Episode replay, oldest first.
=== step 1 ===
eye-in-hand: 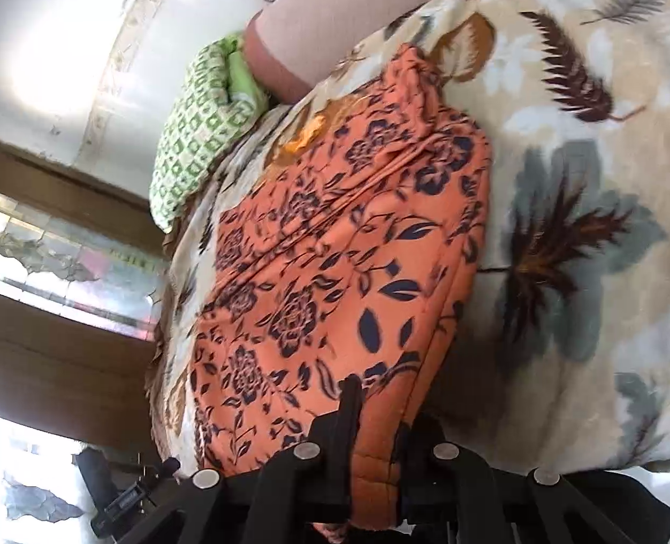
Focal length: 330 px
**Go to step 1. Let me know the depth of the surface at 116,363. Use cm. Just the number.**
97.3

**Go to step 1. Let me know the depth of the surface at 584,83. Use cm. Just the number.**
18.4

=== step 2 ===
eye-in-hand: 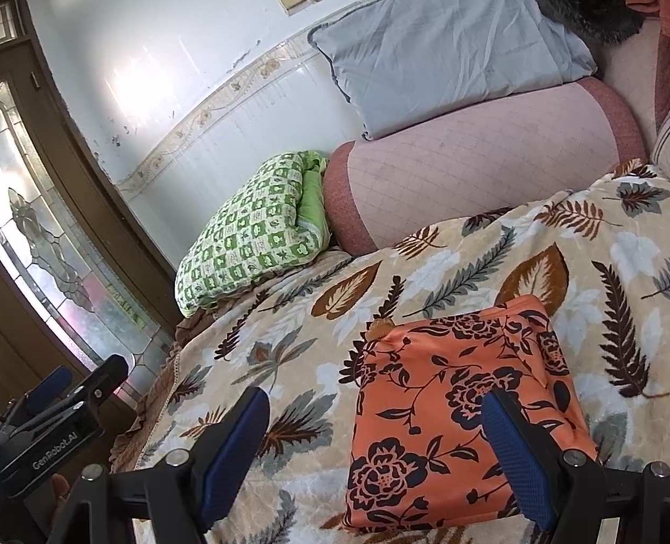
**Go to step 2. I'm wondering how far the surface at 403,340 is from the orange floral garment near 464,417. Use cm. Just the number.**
15.9

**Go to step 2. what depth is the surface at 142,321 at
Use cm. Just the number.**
114.6

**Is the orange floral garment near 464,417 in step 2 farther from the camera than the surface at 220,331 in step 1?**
no

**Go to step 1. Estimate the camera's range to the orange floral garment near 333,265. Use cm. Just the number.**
32.4

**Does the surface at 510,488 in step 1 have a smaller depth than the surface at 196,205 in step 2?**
yes

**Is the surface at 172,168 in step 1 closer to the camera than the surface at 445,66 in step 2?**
no

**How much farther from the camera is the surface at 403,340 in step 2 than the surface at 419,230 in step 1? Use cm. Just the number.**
17.6

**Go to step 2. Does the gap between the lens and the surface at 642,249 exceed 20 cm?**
yes

